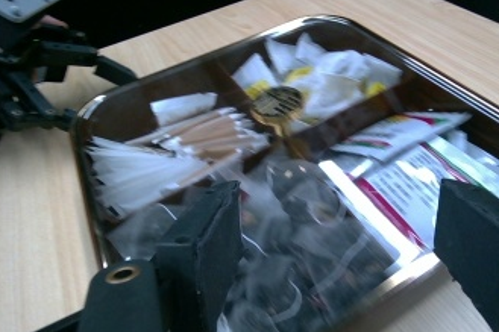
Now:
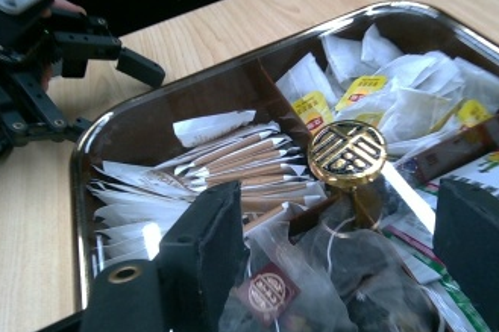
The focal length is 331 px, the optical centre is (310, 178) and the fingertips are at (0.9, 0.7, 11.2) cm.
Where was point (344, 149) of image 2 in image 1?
[277, 104]
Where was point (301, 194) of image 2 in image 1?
[250, 143]
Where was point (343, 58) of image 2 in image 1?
[283, 56]
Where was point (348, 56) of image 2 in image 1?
[286, 55]
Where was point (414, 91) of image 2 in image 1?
[332, 74]
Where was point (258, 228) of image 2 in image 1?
[219, 165]
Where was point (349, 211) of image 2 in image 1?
[285, 151]
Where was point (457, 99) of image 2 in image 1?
[364, 80]
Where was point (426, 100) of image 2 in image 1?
[341, 81]
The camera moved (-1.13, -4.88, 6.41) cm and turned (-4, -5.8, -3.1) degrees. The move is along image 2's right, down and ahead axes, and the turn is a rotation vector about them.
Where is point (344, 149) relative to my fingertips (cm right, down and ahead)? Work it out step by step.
In image 1: (277, 104)
Lens distortion: small
Corrected for the turn = (277, 104) rotated by (4, 5.8, 3.1) degrees = (315, 79)
Parallax in y = 79 - 149 = -70 px
Pixels from centre = 79 - 178 = -99 px
Depth = (focal length * move down - pixels from centre * move ahead) / parallax = (331 * (-4.88) - (-99) * 6.41) / (-70) = (-1615.28 - (-634.59)) / (-70) = -980.69 / (-70) = 14.0 cm
Right of the camera = (x - centre x) * depth / focal length = (344 - 310) * 14.0 / 331 = 1.4 cm
Down from the camera = (y - centre y) * depth / focal length = (149 - 178) * 14.0 / 331 = -1.2 cm
From the fingertips = (right, down, depth) - fingertips = (1.4, -1.2, 14.0) - (0.9, 0.7, 11.2) = (0.5, -1.9, 2.8) cm
Would the fingertips close on that exact spot? no
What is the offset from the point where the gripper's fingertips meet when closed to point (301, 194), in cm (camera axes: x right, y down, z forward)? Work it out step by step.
In image 1: (250, 143)
Lens distortion: small
Corrected for the turn = (250, 143) rotated by (4, 5.8, 3.1) degrees = (286, 118)
Parallax in y = 118 - 194 = -76 px
Pixels from centre = 118 - 178 = -60 px
Depth = (focal length * move down - pixels from centre * move ahead) / parallax = (331 * (-4.88) - (-60) * 6.41) / (-76) = (-1615.28 - (-384.6)) / (-76) = -1230.68 / (-76) = 16.2 cm
Right of the camera = (x - centre x) * depth / focal length = (301 - 310) * 16.2 / 331 = -0.4 cm
Down from the camera = (y - centre y) * depth / focal length = (194 - 178) * 16.2 / 331 = 0.8 cm
From the fingertips = (right, down, depth) - fingertips = (-0.4, 0.8, 16.2) - (0.9, 0.7, 11.2) = (-1.3, 0.1, 5.0) cm
Would the fingertips close on that exact spot? no
